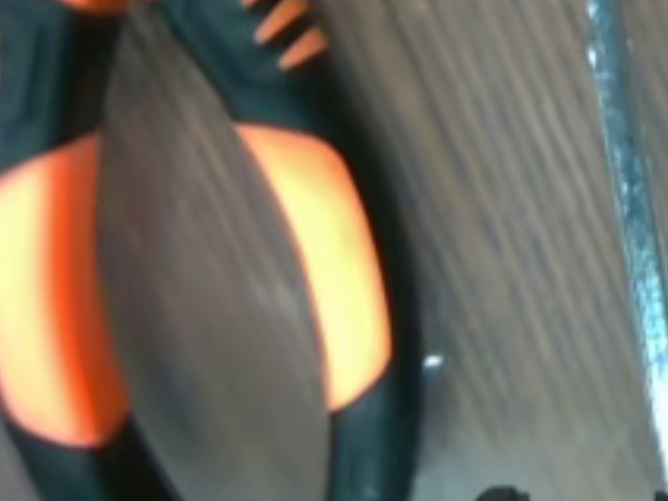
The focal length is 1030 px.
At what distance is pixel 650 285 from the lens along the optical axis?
0.137m

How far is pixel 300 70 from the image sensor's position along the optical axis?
131 millimetres

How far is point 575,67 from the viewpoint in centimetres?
13.0

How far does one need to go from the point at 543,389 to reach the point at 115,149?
0.225ft

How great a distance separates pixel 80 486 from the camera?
148 millimetres

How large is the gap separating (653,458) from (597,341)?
0.067 feet

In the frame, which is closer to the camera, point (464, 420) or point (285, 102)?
point (285, 102)

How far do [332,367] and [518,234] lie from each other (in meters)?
0.030

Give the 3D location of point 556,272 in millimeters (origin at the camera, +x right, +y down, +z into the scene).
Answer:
(31, 3, 141)

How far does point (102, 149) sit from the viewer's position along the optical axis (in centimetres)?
15.1

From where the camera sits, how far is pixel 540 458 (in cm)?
15.2

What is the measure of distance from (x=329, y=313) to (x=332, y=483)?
26 mm

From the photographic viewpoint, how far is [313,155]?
133 millimetres

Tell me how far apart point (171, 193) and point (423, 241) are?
0.036 metres

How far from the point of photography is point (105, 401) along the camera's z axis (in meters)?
0.149

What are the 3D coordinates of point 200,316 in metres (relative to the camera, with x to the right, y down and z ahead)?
(-0.018, 0.009, 0.157)

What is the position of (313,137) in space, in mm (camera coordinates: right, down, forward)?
(-2, -14, 132)

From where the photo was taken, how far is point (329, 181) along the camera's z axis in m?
0.133

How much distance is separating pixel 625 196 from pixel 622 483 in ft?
0.147
